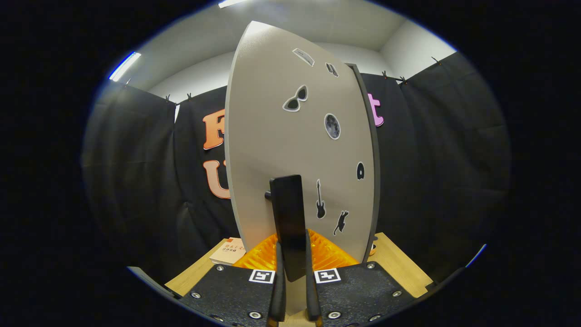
What's the camera depth reading for the small booklet seen at x=228, y=252?
[A] 1.115 m [B] 0.556 m
-> [B]
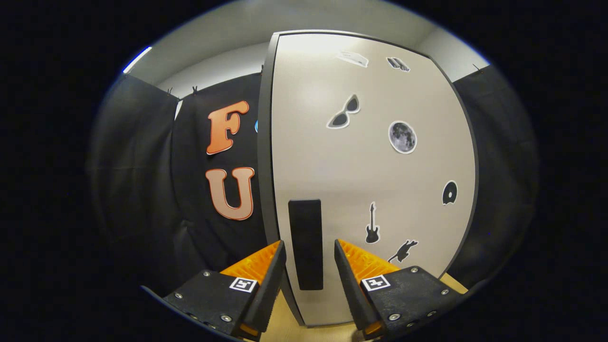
What's the camera depth reading for point x=224, y=246?
[A] 0.675 m [B] 0.221 m [C] 0.320 m [D] 0.465 m
-> [A]
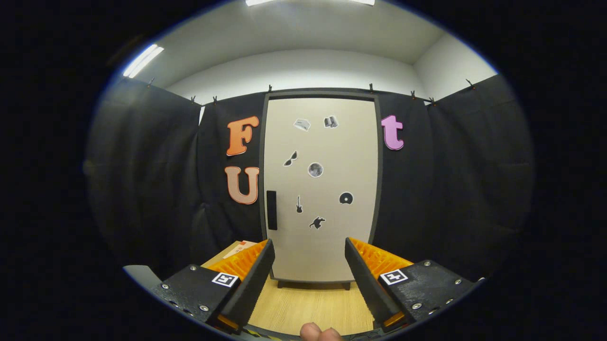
What's the camera depth reading for point x=181, y=217?
[A] 1.190 m [B] 0.794 m [C] 0.529 m [D] 0.353 m
-> [B]
